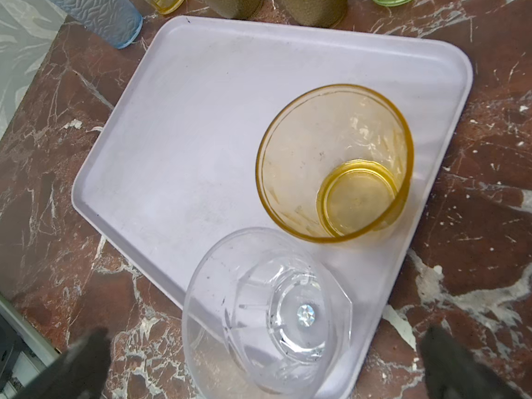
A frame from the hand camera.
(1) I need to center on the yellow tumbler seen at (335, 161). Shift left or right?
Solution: right
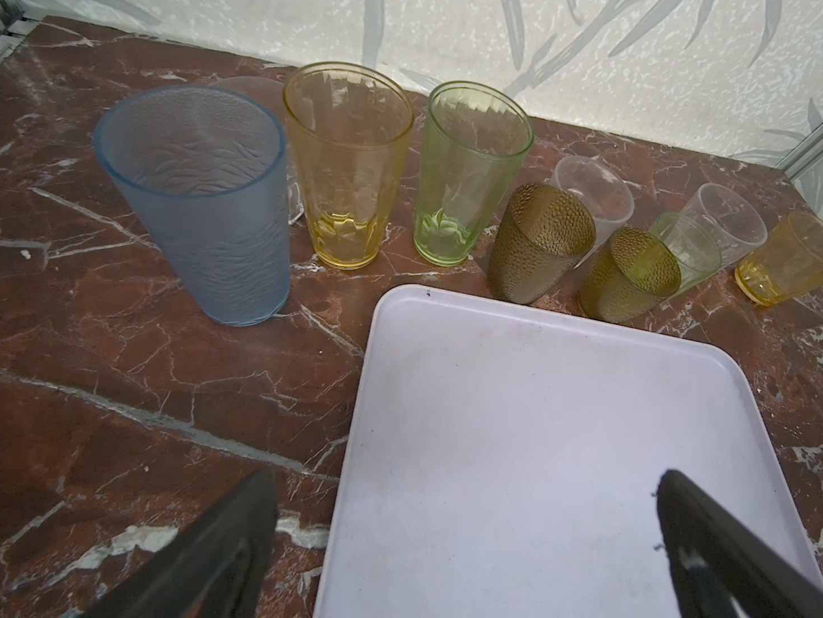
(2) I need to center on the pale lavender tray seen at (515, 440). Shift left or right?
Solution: right
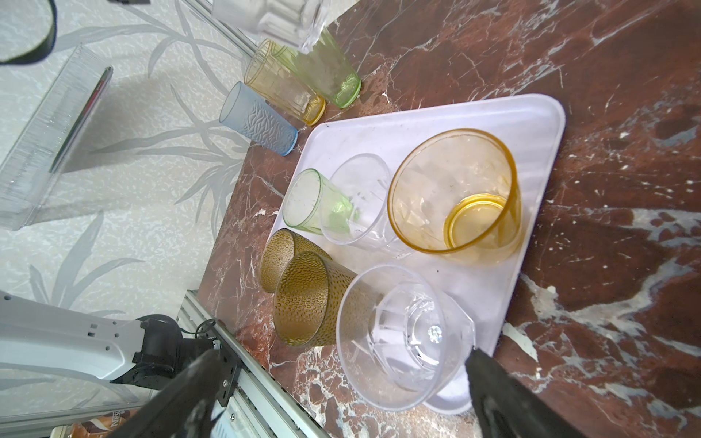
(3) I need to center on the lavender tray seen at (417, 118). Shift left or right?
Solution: right
